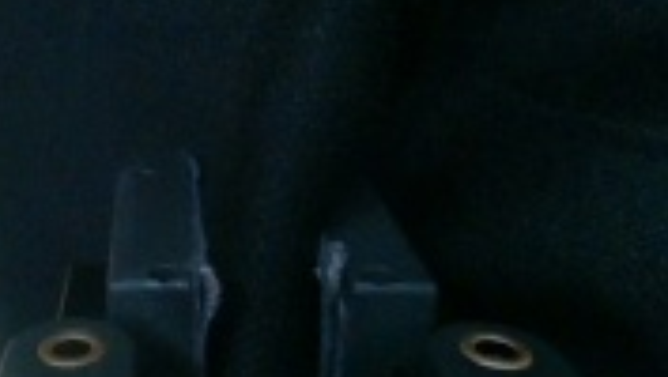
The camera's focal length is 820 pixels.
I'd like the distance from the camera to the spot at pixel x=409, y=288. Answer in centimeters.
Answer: 8.0 centimeters
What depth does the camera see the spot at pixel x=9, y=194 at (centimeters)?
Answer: 15.5 centimeters
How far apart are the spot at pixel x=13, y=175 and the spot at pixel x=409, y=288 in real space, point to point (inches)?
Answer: 4.1 inches
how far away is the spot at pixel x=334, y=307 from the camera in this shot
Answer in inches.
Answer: 3.3 inches
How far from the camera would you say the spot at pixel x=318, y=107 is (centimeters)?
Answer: 9.0 centimeters
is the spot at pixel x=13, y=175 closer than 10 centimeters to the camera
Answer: No
